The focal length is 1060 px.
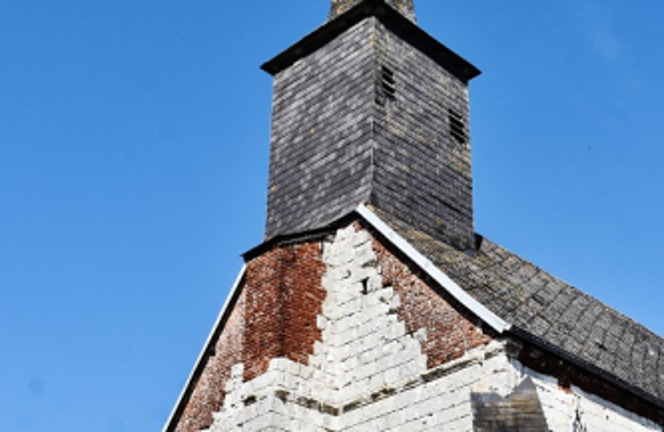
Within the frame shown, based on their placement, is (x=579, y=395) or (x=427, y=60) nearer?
(x=579, y=395)

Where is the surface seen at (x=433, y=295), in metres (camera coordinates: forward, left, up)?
(13.63, -1.31, -1.03)

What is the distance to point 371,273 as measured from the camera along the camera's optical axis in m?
14.6

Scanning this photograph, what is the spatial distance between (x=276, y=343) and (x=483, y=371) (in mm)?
2870

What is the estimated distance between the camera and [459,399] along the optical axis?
12.6 m

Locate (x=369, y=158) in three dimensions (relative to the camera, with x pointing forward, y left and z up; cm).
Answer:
(1635, -59, 88)

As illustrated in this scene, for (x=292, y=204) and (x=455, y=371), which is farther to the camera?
(x=292, y=204)

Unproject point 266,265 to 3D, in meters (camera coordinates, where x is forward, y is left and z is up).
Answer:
(14.67, 0.89, -0.69)

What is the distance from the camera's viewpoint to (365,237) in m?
15.0

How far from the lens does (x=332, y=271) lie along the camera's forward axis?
15.1 meters

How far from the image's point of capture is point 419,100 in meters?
18.0

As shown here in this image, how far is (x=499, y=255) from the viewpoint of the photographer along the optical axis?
18.2 meters

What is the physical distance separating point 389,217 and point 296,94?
3964 millimetres

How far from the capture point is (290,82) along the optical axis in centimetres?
1901

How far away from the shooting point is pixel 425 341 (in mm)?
13347

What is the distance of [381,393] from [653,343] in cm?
818

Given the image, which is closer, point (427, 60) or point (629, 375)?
point (629, 375)

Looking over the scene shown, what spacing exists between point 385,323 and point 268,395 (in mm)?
1833

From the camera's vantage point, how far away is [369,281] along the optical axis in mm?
14568

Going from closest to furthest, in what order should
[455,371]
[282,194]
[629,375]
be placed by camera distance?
[455,371] → [629,375] → [282,194]

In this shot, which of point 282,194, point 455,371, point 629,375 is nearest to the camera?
point 455,371

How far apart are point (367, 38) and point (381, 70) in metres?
0.67

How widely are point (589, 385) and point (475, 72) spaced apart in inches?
304
